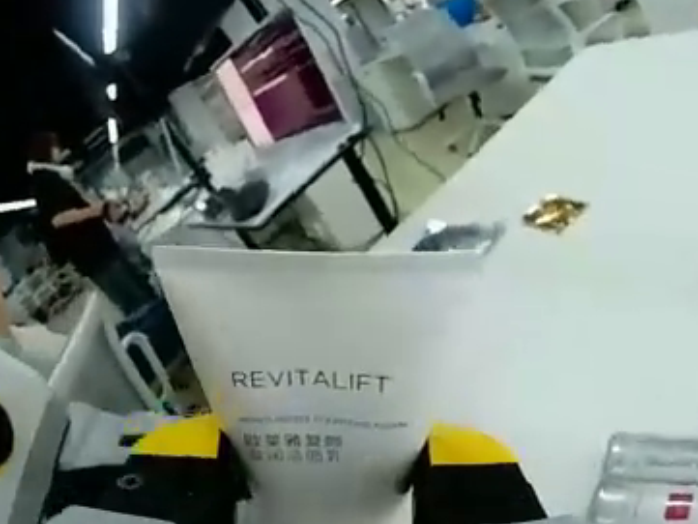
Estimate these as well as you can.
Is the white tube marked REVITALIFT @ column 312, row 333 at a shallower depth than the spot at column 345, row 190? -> Yes.
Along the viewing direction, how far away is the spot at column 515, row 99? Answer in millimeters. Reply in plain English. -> Measured from the camera, the spot at column 515, row 99 is 2246 mm away.
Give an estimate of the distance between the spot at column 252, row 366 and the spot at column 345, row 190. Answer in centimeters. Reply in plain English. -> distance from the spot at column 252, row 366 to the spot at column 345, row 190 is roughly 201 cm
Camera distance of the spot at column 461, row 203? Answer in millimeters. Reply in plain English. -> The camera sees the spot at column 461, row 203 at a depth of 556 mm.
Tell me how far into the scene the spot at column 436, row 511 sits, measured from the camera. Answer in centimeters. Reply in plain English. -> Seen from the camera, the spot at column 436, row 511 lies at a depth of 7 cm.
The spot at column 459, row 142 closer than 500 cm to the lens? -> Yes.
